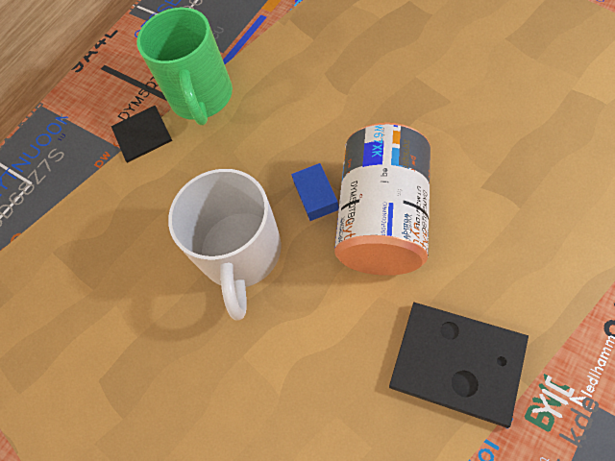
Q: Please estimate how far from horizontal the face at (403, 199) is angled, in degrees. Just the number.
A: 25
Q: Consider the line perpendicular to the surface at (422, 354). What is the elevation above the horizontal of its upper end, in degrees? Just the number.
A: 90
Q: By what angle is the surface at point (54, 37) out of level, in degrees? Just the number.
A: 90
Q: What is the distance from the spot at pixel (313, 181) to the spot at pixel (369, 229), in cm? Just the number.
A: 10.9
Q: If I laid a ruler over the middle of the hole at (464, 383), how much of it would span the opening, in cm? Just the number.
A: 2.0
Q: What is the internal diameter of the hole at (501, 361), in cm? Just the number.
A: 0.7
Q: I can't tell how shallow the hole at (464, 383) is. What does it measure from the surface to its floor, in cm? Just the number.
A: 0.6
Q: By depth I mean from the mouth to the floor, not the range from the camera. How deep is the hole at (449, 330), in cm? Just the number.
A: 0.3
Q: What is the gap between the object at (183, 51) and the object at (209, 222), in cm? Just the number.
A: 8.2
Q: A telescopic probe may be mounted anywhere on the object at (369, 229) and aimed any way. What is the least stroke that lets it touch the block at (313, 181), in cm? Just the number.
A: 1.0
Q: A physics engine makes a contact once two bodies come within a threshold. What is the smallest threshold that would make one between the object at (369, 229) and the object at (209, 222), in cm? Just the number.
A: 5.2
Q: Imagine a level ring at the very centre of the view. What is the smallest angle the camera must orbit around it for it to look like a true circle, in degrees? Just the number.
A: 27
